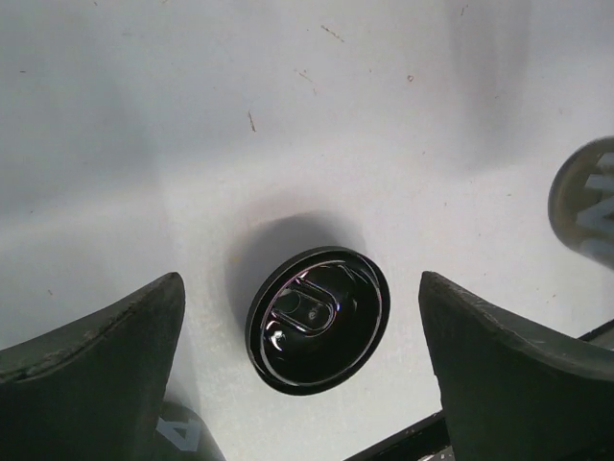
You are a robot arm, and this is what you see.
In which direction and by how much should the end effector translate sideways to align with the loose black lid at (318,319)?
right 10 millimetres

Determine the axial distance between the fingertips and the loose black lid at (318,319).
roughly 36 millimetres

